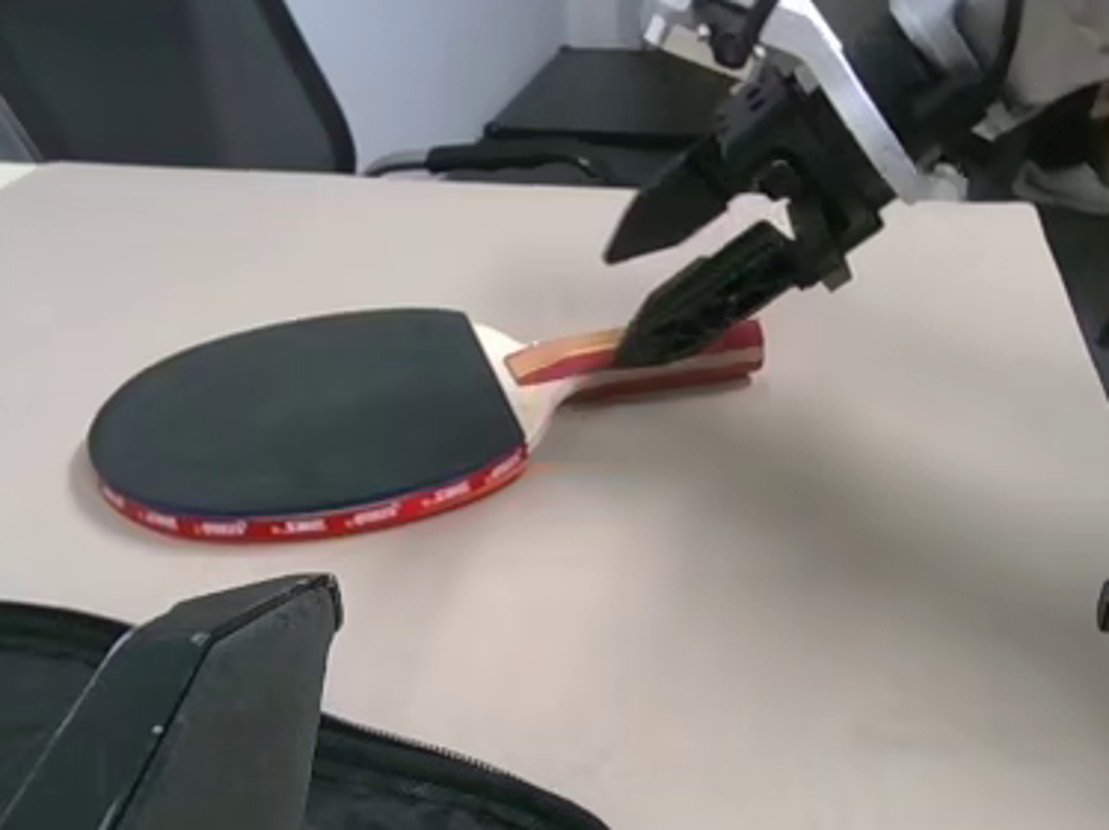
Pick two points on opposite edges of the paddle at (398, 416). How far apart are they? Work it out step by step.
Real size ≈ 24.7 cm
Opposite edges: (92, 460), (761, 364)
Size in pixels = √((761 − 92)² + (460 − 364)²) = 676 px
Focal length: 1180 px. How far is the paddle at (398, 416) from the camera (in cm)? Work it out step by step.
Depth = focal length × real size ÷ size in pixels = 1180 × 24.7 ÷ 676 = 43.1 cm
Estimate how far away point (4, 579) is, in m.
0.36
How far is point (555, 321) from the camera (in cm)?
50.6
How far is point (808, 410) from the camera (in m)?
0.44
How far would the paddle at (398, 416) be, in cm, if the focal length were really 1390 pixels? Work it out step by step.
Depth = focal length × real size ÷ size in pixels = 1390 × 24.7 ÷ 676 = 50.8 cm
